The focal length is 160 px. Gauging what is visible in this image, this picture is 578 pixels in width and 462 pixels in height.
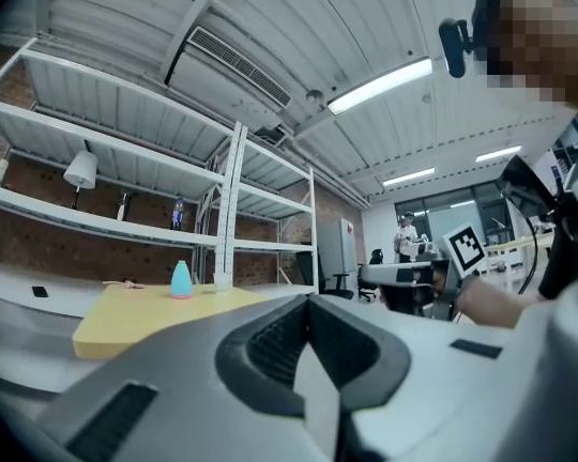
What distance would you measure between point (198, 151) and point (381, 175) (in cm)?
389.1

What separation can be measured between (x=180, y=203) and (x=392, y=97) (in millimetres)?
2658

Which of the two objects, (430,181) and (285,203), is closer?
(285,203)

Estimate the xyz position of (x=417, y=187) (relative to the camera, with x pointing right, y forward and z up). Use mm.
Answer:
(3851, 3847, 1254)

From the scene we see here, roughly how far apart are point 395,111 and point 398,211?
3.505 metres

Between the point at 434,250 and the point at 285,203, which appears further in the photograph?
the point at 285,203

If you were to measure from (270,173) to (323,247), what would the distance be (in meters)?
1.434

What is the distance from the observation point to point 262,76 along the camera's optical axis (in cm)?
124.9

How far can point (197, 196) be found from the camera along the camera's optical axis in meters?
1.362

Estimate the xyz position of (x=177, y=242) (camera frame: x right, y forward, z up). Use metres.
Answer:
(-0.965, 1.283, -0.110)

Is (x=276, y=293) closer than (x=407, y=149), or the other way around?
(x=276, y=293)

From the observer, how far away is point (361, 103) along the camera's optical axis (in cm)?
138.2

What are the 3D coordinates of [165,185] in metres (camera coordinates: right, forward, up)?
(-1.019, 1.145, 0.347)

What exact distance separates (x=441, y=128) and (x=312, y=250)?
3056 millimetres

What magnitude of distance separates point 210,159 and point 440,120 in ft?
11.151

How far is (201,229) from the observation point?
4.819ft

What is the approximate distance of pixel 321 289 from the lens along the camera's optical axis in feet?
7.100

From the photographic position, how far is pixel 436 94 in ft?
3.937

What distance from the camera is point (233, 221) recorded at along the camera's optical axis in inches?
42.91

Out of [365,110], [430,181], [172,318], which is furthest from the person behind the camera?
[430,181]

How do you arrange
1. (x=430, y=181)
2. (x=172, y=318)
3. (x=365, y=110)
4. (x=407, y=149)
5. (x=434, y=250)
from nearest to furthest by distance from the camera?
(x=434, y=250) → (x=172, y=318) → (x=365, y=110) → (x=407, y=149) → (x=430, y=181)

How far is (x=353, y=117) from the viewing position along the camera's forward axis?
192.1 centimetres

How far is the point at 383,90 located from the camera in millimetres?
1125
